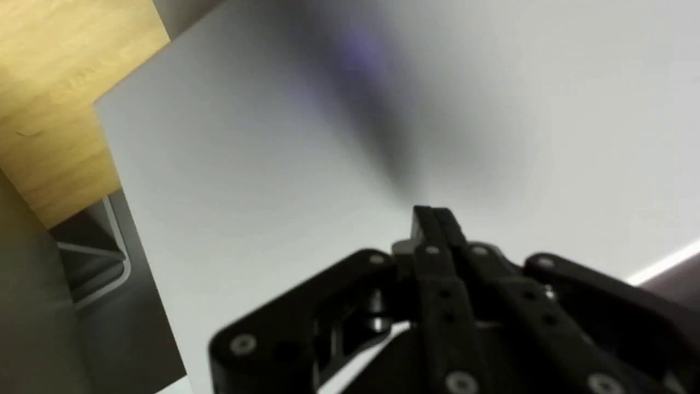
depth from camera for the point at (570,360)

About 77 mm

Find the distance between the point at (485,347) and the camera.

About 90 mm

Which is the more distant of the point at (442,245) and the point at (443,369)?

The point at (442,245)

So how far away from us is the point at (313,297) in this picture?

About 102 mm

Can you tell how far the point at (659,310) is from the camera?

About 101 mm

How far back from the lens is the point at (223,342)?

About 88 mm

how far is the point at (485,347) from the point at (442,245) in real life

About 45 mm

